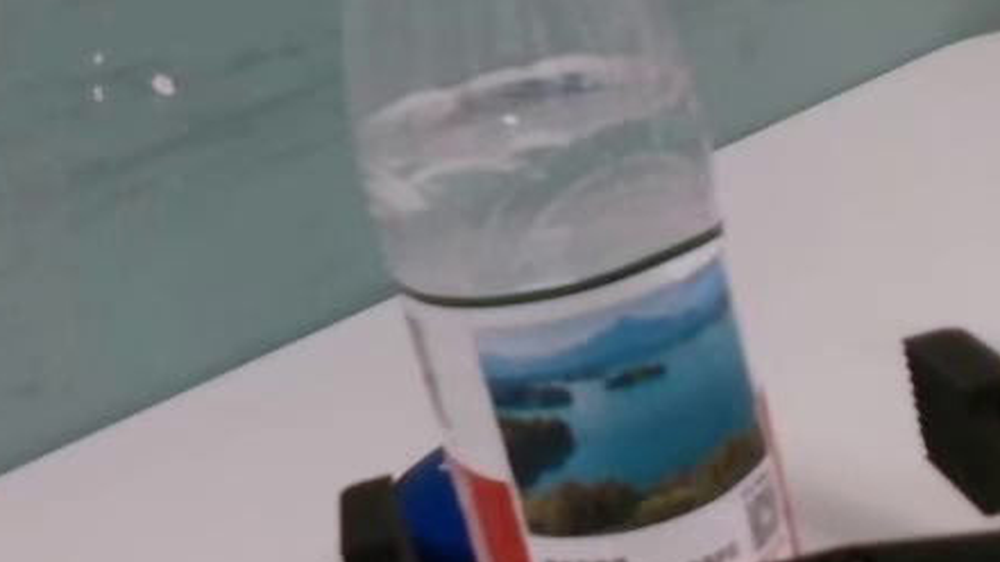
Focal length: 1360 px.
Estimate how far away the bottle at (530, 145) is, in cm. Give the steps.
Physical span ≈ 6.0 cm
Endpoints: (368, 194), (696, 95)
Span in pixels = √((696 − 368)² + (194 − 95)²) = 343 px
Distance = focal length × physical span ÷ span in pixels = 1360 × 6.0 ÷ 343 = 23.8 cm
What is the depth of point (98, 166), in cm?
53.4
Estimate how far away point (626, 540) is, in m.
0.238
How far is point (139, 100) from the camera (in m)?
0.538
